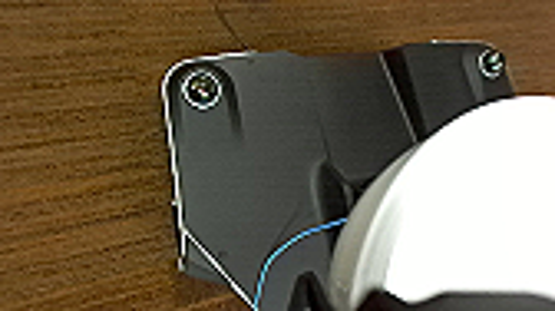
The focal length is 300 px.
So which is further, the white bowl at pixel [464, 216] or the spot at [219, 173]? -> the spot at [219, 173]
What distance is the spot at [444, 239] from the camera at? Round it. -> roughly 13 centimeters
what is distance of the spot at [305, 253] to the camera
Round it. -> roughly 42 centimeters
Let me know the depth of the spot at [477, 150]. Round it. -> roughly 13 centimeters
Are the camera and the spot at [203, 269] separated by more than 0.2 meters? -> yes
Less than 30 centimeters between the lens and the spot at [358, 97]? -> no
